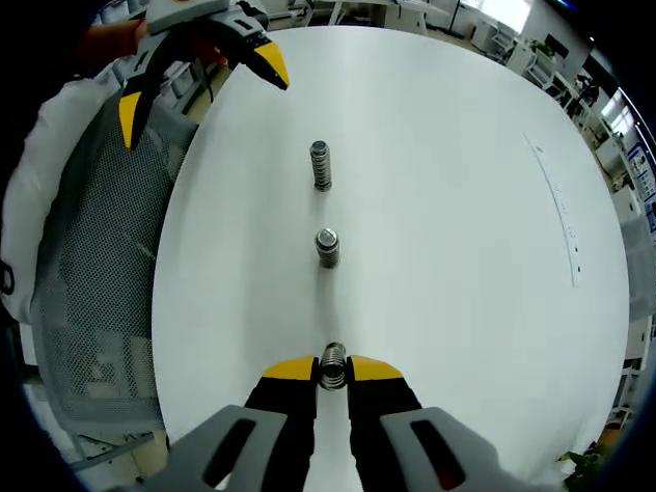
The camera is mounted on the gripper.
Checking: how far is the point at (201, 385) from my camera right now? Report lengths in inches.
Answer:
approx. 6 in
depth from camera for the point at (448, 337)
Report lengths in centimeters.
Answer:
approx. 17 cm
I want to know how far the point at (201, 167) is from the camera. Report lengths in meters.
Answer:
approx. 0.24 m
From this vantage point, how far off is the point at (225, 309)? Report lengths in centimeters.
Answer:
approx. 18 cm
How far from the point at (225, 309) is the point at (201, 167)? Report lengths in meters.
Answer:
approx. 0.18 m
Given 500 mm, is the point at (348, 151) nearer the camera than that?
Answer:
yes
